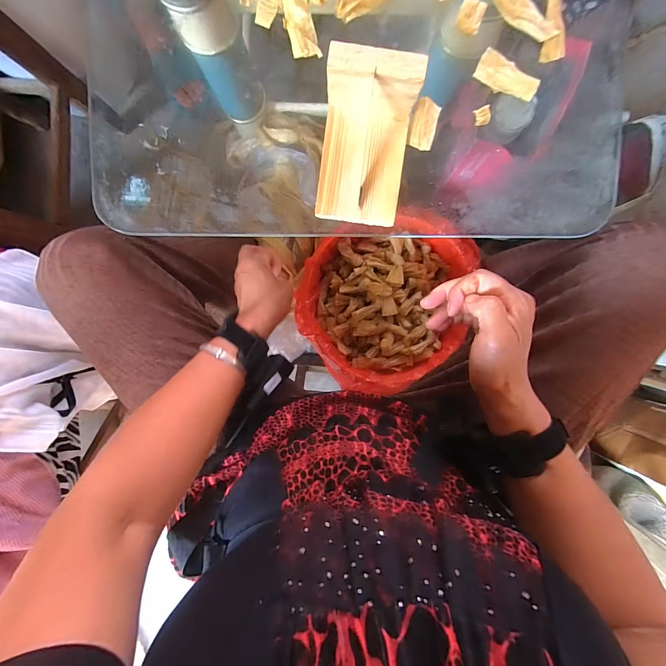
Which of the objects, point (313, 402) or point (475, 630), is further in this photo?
point (313, 402)

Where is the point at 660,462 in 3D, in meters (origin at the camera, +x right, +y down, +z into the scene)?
(0.621, 0.245, 0.649)

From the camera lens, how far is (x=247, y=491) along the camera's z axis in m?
0.34

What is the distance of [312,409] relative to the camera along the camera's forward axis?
41.2cm

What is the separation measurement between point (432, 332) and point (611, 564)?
0.35 metres

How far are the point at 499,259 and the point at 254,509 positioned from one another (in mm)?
461

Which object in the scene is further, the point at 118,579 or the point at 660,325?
the point at 660,325

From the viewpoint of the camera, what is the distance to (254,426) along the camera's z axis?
389mm

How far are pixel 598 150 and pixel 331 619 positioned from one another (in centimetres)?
41.9

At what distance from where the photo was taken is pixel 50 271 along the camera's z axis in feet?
1.09

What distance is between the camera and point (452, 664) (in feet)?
0.49

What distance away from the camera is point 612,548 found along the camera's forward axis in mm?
264

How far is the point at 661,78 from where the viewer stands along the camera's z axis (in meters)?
0.75

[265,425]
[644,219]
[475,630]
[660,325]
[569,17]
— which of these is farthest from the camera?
[644,219]

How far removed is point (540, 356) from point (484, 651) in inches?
10.04

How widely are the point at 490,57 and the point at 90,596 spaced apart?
490mm

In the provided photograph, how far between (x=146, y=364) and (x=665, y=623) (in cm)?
48.1

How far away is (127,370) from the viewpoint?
355 millimetres

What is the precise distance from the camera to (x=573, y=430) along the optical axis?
337 millimetres

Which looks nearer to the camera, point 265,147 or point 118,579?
point 118,579

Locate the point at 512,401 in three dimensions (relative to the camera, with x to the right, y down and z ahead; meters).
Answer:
(0.146, 0.056, 0.277)

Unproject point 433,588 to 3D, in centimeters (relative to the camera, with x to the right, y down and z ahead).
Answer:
(5.5, 13.9, 18.6)

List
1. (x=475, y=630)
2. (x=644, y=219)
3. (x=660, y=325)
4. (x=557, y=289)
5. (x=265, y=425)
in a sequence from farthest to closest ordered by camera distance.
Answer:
(x=644, y=219)
(x=265, y=425)
(x=557, y=289)
(x=660, y=325)
(x=475, y=630)
